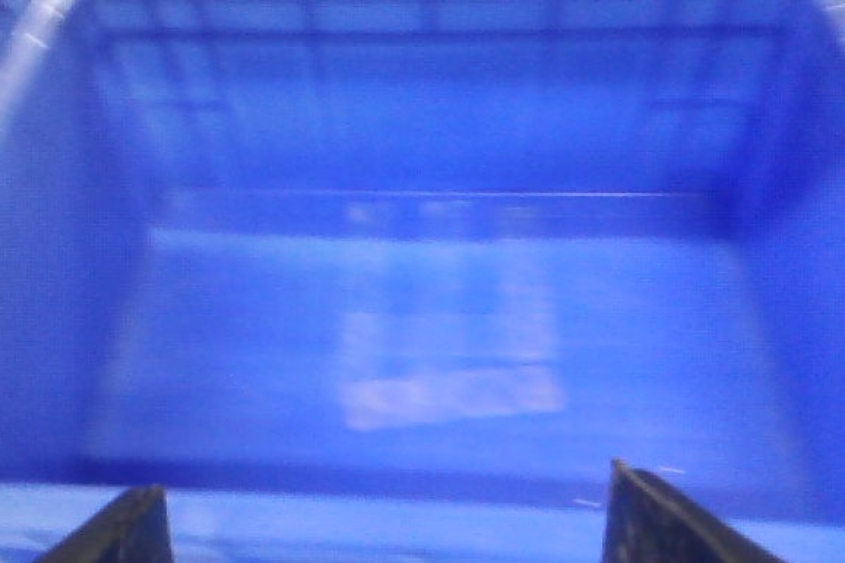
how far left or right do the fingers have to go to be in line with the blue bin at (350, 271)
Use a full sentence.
Laterally, the blue bin at (350, 271) lies away from the gripper tips by 21 mm to the left.
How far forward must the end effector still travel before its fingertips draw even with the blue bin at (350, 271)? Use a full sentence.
Along the tool axis, the blue bin at (350, 271) sits beyond the tool tip by 375 mm.
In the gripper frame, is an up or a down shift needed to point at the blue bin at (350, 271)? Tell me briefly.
Move down.
